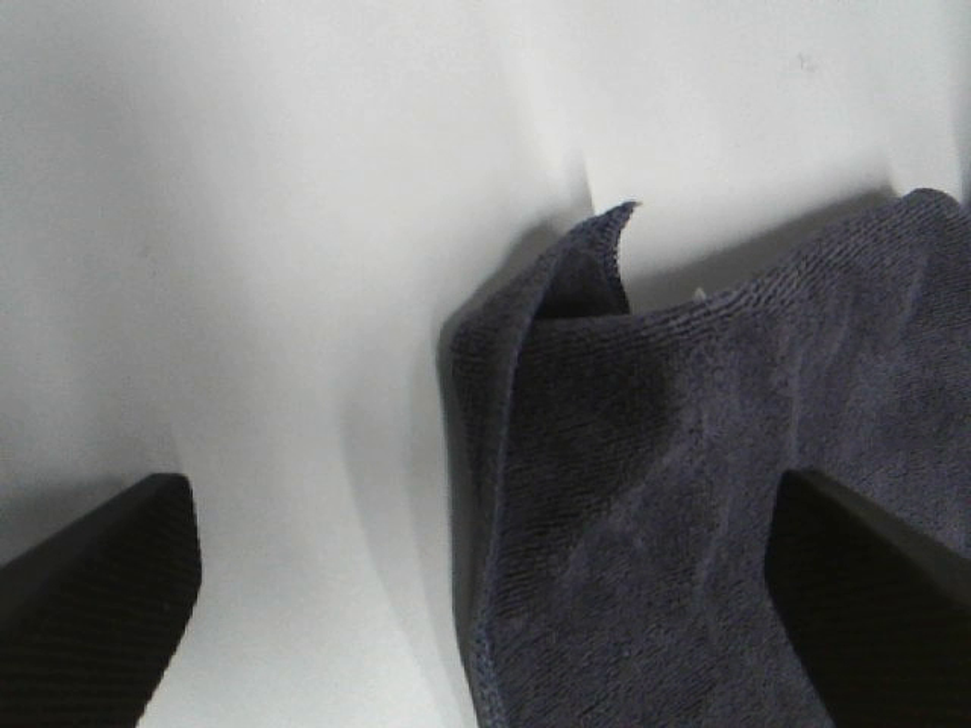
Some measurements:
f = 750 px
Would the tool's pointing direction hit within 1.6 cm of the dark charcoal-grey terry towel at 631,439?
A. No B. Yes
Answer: A. No
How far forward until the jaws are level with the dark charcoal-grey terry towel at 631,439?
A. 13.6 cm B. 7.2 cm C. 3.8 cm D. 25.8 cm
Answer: C. 3.8 cm
